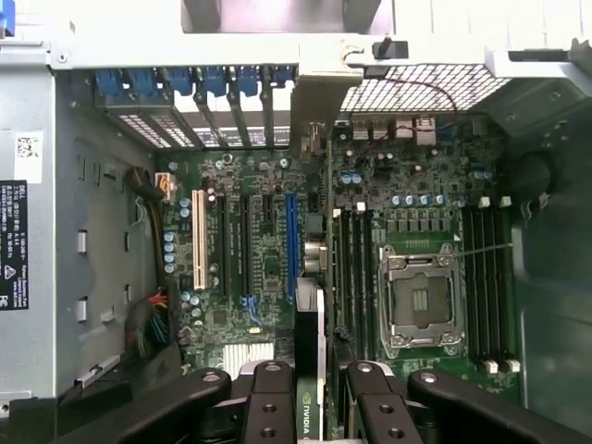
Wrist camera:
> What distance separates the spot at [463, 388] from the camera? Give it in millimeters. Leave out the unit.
94
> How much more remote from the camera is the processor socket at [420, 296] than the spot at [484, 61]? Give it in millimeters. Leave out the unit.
142
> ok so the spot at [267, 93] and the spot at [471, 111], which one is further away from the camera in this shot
spot at [471, 111]
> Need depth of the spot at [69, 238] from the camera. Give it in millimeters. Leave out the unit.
197
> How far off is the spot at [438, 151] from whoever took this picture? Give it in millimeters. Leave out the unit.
345
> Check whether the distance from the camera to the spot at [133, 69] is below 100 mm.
no
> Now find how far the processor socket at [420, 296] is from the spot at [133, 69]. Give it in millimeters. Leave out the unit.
290
